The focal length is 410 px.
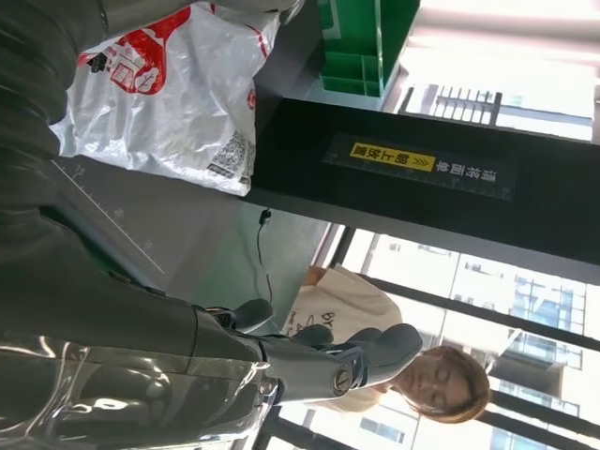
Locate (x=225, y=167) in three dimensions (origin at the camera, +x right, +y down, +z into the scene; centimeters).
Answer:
(-6.3, -4.9, 35.2)

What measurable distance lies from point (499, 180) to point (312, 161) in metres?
0.200

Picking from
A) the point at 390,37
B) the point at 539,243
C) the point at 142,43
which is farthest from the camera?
the point at 390,37

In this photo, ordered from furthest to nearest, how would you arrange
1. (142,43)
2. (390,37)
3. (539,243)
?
(390,37) → (539,243) → (142,43)

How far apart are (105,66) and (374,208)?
27.1 cm

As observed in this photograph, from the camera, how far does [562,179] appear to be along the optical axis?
1.265 ft

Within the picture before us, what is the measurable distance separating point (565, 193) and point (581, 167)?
3.8cm

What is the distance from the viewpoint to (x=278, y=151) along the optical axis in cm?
47.9

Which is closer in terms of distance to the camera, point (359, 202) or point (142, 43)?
point (142, 43)

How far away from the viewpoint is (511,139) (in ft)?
1.383

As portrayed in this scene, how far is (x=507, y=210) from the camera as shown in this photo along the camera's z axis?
0.382 metres

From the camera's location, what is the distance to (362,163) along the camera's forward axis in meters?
0.447

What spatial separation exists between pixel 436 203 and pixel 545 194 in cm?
10.5

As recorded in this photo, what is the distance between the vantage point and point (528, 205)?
1.247 feet

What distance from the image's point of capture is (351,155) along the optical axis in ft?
1.496

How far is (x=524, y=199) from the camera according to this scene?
1.259 ft

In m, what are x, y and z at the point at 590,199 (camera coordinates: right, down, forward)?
(0.279, -0.025, 0.369)

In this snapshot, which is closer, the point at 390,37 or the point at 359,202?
the point at 359,202

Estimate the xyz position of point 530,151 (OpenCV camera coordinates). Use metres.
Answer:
(0.243, -0.078, 0.410)

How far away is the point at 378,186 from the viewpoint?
42.8 cm

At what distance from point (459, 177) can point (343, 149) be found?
0.132 m

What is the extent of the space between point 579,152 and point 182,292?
0.438m
